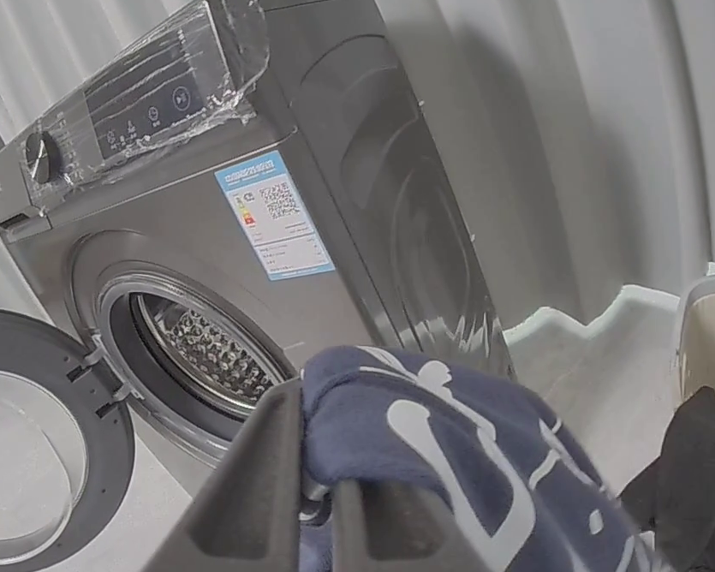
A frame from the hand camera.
the depth at the spot at pixel (626, 104) (cm)?
73.3 cm
the depth at the spot at pixel (423, 129) (cm)?
64.3 cm
the depth at the spot at pixel (315, 197) (cm)?
34.8 cm
the depth at the spot at pixel (259, 211) (cm)?
35.9 cm
the depth at the spot at pixel (225, 9) (cm)?
27.1 cm
